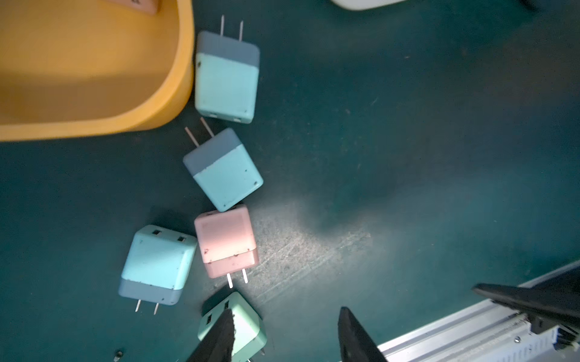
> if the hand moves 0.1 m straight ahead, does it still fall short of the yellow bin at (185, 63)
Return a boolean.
false
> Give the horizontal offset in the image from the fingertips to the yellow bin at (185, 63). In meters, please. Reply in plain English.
Best guess: 0.047 m to the left.
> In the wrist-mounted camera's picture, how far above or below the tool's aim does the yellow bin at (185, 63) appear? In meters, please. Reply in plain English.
You need 0.096 m up.
